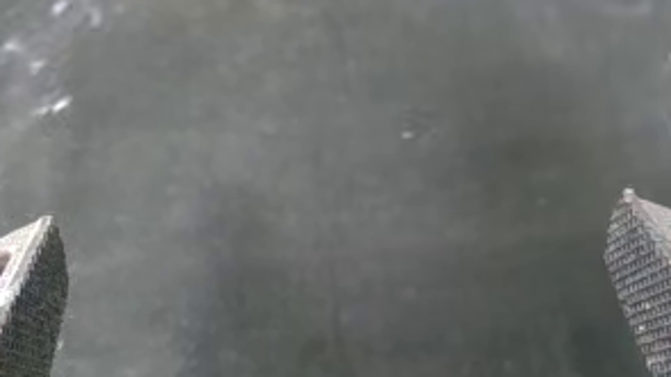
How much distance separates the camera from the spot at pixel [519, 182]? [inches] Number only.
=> 8.2
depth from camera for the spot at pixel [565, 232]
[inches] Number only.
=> 8.0
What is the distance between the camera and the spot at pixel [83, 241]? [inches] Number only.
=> 7.9
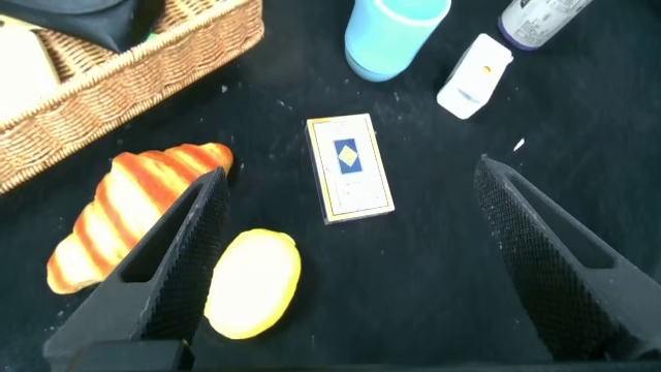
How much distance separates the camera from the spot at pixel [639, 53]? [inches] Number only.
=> 18.2
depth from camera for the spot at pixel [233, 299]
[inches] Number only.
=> 8.5
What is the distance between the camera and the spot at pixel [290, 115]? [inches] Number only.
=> 12.9
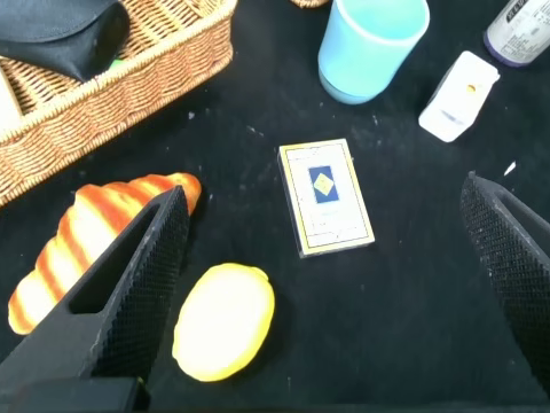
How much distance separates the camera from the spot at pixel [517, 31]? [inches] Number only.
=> 15.0
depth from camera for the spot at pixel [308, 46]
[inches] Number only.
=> 15.3
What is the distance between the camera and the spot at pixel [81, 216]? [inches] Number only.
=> 9.9
